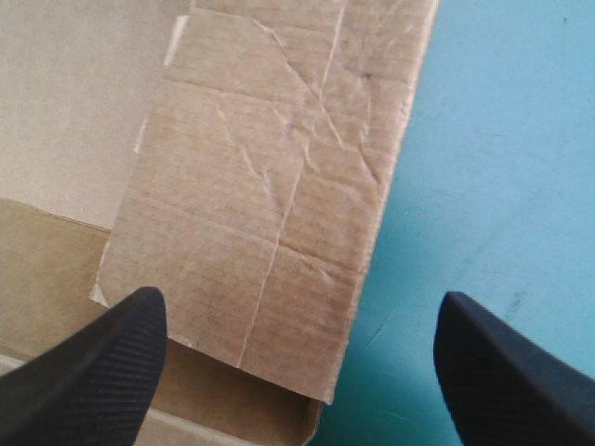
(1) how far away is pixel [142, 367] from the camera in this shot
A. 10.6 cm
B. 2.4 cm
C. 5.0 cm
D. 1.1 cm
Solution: A
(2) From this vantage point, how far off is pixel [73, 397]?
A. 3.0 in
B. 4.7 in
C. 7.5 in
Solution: A
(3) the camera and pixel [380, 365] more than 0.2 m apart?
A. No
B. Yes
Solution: B
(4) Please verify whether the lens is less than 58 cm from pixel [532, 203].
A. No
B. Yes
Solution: B
